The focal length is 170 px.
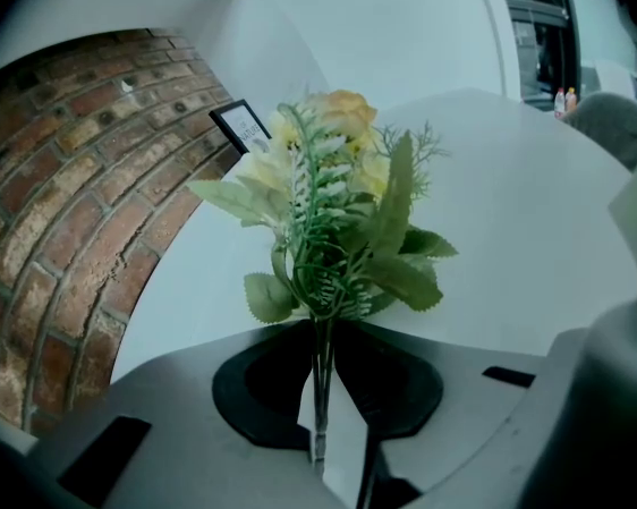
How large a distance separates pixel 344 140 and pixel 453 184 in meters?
0.122

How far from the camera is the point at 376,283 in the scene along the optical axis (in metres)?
0.095

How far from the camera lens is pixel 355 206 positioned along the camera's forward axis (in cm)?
8.9

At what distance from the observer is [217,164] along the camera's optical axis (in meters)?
0.350

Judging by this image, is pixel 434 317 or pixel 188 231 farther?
pixel 188 231

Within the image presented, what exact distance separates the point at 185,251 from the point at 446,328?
1.023 ft

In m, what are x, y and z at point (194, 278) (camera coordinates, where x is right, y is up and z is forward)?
(-0.160, -0.033, 0.194)

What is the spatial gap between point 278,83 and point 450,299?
529 mm

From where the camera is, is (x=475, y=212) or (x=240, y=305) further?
(x=240, y=305)

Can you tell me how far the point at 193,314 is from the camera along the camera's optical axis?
170mm

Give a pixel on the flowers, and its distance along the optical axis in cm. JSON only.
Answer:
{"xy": [336, 213], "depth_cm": 8.8}

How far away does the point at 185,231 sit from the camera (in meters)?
0.248

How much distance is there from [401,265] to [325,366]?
79 millimetres

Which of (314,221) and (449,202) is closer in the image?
(314,221)

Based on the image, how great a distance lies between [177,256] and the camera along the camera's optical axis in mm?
219

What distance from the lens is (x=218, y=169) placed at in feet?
1.161

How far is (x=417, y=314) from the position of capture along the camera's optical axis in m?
0.094

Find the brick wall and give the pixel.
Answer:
(48, 236)

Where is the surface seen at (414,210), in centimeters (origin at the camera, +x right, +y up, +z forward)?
(8.4, 3.8, 13.5)
